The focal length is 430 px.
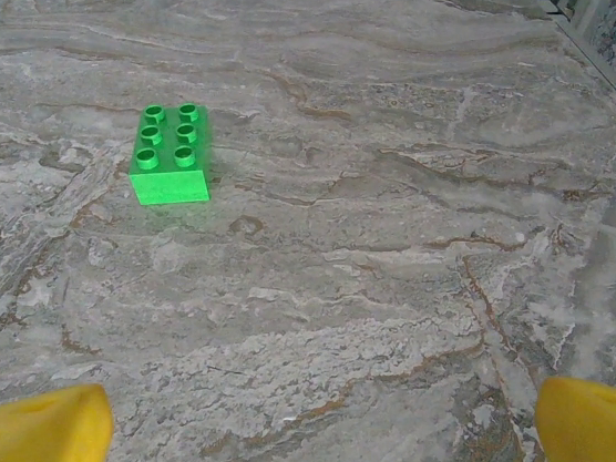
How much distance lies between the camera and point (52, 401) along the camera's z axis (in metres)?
0.083

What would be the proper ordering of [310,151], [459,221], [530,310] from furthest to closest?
[310,151], [459,221], [530,310]

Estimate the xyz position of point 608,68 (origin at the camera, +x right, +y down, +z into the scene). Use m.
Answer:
(0.206, -0.112, 0.290)

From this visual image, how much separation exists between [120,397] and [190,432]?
0.028 metres

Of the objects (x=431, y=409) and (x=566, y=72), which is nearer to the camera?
(x=431, y=409)

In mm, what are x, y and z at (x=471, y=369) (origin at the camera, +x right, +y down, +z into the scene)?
(60, 50, 155)

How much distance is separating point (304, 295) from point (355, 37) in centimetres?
21.3

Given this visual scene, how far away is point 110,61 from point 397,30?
199 millimetres

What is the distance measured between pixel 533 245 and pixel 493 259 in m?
0.022

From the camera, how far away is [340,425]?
0.142m

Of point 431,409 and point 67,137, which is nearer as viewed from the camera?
point 431,409

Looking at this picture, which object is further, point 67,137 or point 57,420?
point 67,137

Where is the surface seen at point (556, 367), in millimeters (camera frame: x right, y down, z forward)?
(92, 50, 155)

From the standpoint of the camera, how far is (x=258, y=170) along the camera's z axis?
0.718ft

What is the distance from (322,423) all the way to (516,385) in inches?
2.80

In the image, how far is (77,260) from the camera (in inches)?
7.19

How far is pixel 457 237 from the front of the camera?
0.193 metres

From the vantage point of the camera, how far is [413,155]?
22.8cm

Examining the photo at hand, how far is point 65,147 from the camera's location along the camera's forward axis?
0.227 meters

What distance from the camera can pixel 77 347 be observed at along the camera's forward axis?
158 millimetres

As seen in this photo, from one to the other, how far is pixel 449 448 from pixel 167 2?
1.149 feet

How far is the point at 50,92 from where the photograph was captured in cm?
25.8

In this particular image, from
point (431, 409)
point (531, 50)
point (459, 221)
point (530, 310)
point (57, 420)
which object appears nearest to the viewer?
point (57, 420)
